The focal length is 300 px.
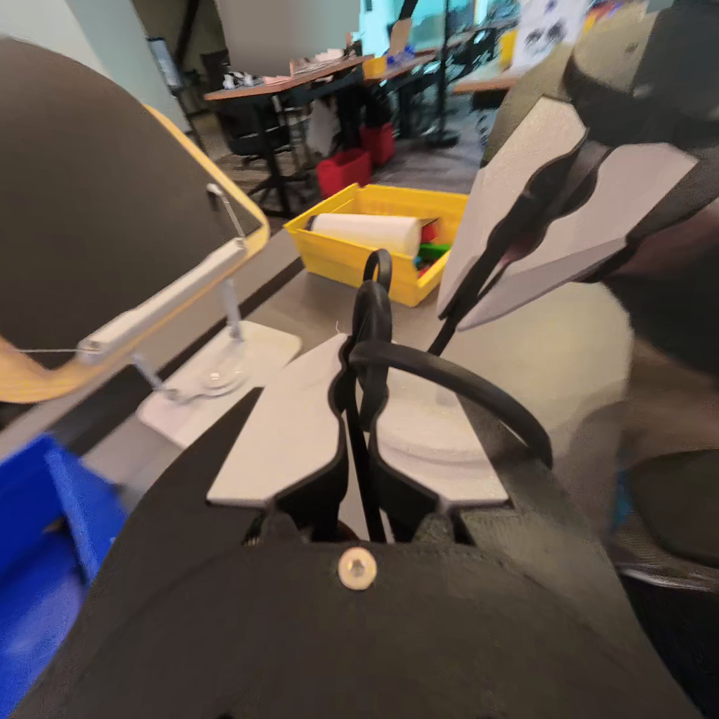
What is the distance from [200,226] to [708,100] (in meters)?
0.41

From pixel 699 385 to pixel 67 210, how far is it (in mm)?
1683

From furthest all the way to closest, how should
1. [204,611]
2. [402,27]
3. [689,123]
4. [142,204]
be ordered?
1. [402,27]
2. [142,204]
3. [689,123]
4. [204,611]

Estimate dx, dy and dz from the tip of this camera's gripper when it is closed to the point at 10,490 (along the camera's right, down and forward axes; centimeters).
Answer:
(-36.1, 14.6, 16.9)

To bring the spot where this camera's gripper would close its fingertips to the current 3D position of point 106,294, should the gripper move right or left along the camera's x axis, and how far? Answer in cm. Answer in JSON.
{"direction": "left", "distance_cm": 24.8}

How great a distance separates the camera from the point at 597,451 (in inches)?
12.23

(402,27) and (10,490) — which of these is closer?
(10,490)

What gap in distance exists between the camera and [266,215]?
9.014 ft

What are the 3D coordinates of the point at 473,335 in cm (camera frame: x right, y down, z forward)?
(16.8, -3.6, 44.5)

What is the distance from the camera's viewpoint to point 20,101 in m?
0.33

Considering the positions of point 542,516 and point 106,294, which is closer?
point 542,516

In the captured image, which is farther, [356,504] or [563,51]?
[356,504]

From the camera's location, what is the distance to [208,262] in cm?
34.3

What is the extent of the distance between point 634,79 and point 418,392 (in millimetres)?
152

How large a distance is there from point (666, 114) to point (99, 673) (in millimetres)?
214

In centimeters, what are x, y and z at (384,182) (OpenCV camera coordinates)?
(23.9, -167.6, 285.7)

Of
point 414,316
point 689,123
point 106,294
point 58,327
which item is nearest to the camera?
point 689,123

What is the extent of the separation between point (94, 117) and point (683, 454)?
26.51 inches

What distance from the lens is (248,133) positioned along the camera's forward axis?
2692mm

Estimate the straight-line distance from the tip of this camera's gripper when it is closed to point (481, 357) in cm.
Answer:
32.1

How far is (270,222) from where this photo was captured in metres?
2.64

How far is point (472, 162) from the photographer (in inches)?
112.24

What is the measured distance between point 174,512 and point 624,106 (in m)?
0.20

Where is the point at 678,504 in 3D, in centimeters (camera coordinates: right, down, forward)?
(23.0, 10.5, 21.7)

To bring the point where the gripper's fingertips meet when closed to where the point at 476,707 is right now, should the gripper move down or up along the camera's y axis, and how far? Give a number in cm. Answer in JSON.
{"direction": "down", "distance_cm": 5.3}

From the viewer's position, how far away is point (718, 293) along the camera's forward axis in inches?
8.53

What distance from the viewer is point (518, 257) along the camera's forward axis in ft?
0.39
